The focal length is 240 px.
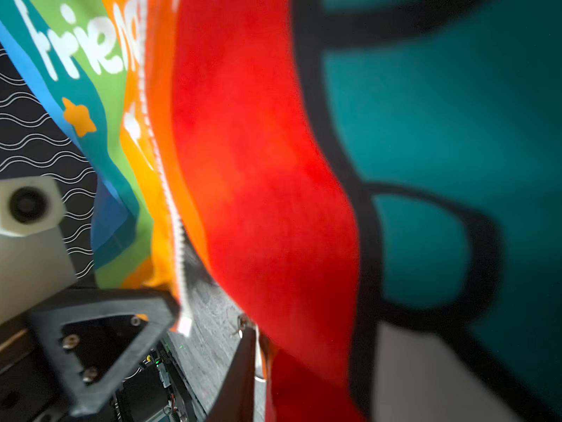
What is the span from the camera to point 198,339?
0.695ft

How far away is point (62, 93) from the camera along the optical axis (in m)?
0.136

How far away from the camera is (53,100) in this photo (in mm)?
143

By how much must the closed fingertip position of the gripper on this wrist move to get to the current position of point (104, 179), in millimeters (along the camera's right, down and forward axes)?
(-123, -69, 69)

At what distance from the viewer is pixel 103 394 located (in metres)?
0.136

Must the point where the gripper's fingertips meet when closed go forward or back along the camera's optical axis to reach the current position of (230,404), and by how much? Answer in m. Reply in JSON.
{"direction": "back", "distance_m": 0.036}

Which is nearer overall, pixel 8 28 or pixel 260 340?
pixel 260 340

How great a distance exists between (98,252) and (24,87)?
573 millimetres

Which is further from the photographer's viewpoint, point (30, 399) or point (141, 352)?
point (141, 352)

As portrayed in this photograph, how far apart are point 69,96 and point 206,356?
0.678ft

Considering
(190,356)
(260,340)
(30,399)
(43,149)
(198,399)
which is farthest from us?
(43,149)

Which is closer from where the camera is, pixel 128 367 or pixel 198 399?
pixel 128 367

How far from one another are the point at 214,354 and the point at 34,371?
0.106 meters

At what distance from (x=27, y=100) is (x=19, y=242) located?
56.4 cm

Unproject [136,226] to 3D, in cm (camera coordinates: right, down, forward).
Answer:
(-10.0, 1.0, 15.7)

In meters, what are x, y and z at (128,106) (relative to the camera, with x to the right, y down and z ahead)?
(-0.083, -0.053, 0.122)

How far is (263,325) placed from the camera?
3.22 inches

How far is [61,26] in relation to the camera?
11.0 centimetres

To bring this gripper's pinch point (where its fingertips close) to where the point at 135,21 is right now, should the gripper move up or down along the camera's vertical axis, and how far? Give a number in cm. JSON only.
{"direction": "up", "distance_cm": 12.2}

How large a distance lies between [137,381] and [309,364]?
41.1cm

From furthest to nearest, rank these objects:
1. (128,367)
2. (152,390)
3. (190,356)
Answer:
(152,390)
(190,356)
(128,367)

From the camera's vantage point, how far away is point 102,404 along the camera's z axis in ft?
0.445

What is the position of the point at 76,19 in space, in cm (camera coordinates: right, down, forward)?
(-10.0, -8.8, 10.6)

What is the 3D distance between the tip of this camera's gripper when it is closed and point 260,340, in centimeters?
0.7

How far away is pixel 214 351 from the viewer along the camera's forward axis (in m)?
0.182

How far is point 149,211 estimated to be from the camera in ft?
0.475
